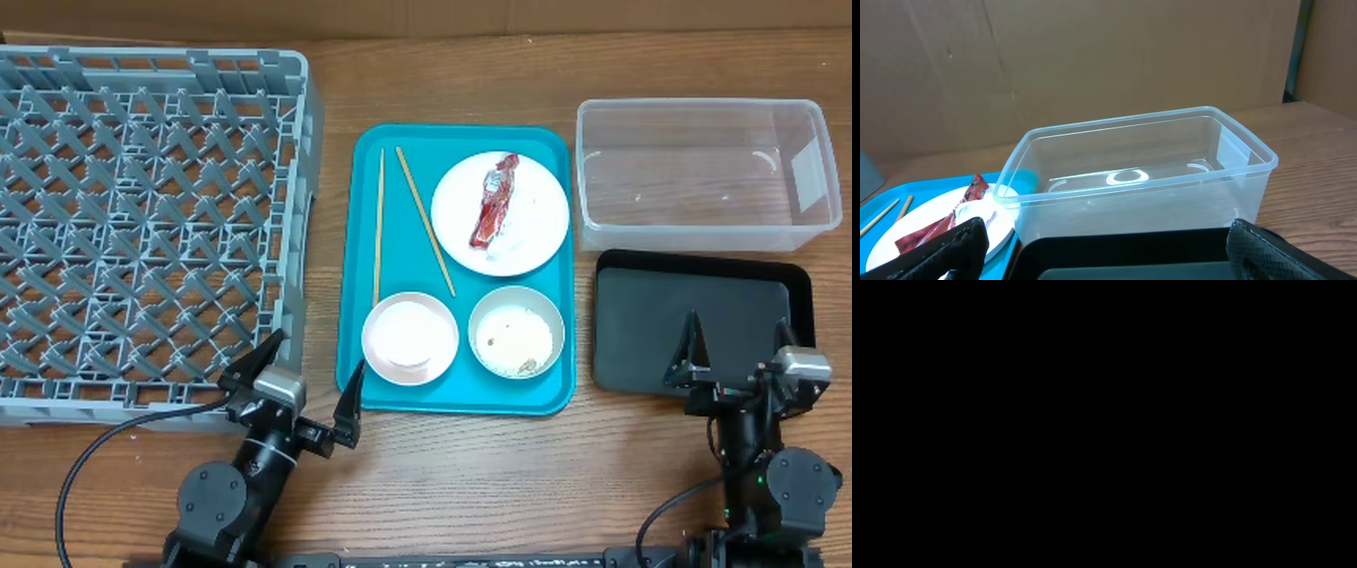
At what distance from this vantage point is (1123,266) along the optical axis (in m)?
0.263

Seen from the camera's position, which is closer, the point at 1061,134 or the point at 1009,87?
the point at 1061,134

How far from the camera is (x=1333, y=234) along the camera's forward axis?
0.882 feet

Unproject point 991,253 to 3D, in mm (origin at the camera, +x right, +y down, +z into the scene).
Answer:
(-137, 137, 298)

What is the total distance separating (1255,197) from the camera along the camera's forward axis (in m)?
0.258

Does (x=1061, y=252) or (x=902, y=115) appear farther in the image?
(x=902, y=115)

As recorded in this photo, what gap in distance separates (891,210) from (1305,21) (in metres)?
0.895

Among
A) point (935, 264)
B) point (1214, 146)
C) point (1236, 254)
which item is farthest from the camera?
point (1214, 146)

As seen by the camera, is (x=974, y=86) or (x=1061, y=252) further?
(x=974, y=86)

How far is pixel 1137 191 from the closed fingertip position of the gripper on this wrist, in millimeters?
149

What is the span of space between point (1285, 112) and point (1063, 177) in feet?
1.620

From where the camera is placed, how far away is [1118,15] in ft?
1.663

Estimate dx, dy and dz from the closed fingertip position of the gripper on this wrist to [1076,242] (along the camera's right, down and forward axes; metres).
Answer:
(-0.030, 0.072, 0.165)

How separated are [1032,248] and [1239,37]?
1.847 ft

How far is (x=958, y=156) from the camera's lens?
0.593 metres

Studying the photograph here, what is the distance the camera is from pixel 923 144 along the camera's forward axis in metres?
0.613

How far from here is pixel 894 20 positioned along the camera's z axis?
0.491 meters

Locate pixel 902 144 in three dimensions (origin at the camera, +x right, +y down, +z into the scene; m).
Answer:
(-0.499, 0.015, 0.610)

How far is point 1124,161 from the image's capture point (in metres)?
0.424

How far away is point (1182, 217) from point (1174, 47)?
0.401 metres

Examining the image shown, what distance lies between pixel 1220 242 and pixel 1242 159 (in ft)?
0.429

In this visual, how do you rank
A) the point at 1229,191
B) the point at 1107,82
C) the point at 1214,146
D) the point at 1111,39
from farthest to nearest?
the point at 1107,82
the point at 1111,39
the point at 1214,146
the point at 1229,191

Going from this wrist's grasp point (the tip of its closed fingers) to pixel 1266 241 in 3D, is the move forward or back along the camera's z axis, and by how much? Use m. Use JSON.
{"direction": "back", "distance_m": 0.021}

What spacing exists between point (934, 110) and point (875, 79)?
0.124 m

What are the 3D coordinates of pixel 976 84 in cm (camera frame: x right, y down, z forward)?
(-28.8, -12.1, 55.4)

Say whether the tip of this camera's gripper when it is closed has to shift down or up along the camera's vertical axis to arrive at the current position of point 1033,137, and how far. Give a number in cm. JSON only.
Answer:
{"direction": "up", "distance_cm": 3.6}

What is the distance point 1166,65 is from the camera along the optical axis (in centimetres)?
55.5
